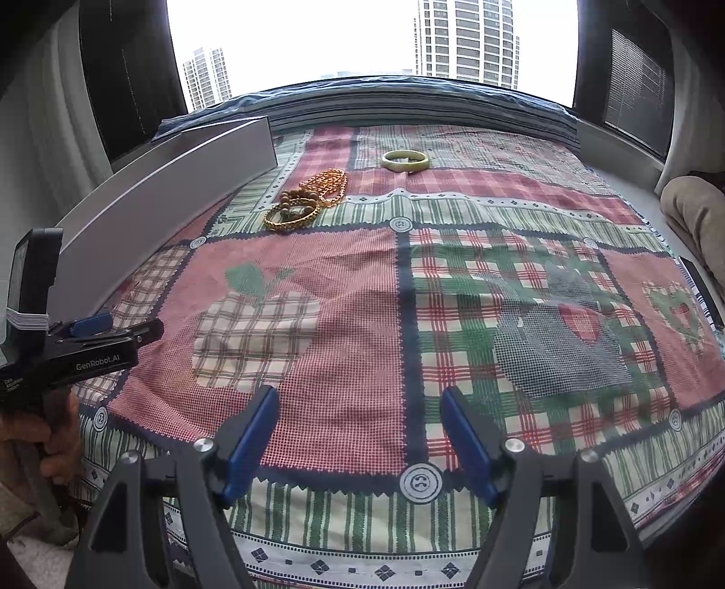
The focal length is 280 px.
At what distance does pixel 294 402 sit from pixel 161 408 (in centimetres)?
10.7

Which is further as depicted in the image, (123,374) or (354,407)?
(123,374)

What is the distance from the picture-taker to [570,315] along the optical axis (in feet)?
0.609

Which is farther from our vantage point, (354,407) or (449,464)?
(354,407)

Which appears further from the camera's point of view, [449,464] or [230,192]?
[230,192]

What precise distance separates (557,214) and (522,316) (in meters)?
0.212

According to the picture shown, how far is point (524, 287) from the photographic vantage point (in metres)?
0.211

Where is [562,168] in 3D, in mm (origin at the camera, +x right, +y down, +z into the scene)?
(418, -298, 401)

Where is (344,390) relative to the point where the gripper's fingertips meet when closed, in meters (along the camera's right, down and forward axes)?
(-0.010, 0.012, 0.043)

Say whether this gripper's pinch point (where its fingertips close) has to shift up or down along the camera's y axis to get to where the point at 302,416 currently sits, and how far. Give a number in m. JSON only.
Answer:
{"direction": "down", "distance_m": 0.027}

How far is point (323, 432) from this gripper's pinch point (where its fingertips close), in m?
0.047

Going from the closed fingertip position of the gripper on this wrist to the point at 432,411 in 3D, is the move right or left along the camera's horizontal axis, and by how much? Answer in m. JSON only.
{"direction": "right", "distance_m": 0.043}

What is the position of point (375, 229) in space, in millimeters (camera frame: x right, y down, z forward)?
(17, -86, 276)

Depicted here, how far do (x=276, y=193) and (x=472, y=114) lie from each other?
1.639 feet

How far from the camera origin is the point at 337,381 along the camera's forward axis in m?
0.175

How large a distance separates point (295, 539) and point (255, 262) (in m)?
0.237

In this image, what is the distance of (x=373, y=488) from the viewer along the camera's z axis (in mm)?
129

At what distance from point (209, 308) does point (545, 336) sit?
10.99 inches

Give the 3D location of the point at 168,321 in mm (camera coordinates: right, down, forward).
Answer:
(-179, 8, 220)

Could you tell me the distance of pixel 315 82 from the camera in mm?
557

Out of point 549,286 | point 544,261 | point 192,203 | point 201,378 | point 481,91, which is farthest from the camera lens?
point 481,91

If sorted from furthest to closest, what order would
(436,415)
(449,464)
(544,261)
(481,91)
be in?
(481,91), (544,261), (436,415), (449,464)

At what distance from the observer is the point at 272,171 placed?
16.40 inches

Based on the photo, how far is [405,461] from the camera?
0.137m

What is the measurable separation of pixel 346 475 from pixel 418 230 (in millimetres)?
230

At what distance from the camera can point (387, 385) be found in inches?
6.70

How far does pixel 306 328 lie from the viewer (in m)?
0.198
